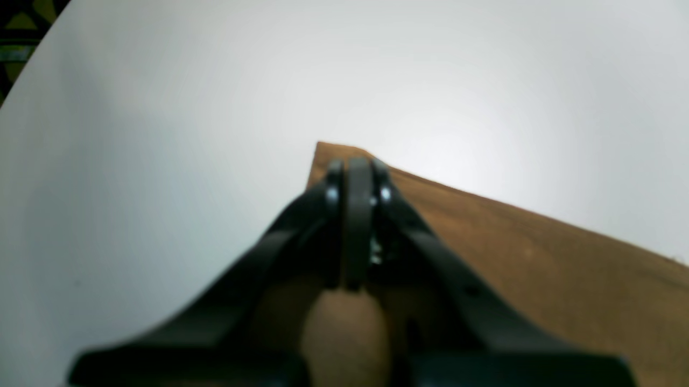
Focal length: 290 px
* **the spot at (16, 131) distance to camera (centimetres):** 16
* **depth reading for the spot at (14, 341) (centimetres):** 12
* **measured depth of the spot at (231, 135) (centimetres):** 14
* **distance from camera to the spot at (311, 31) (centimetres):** 15
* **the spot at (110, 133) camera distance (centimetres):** 15
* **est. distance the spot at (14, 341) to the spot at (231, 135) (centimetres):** 13
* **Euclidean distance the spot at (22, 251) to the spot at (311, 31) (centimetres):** 18
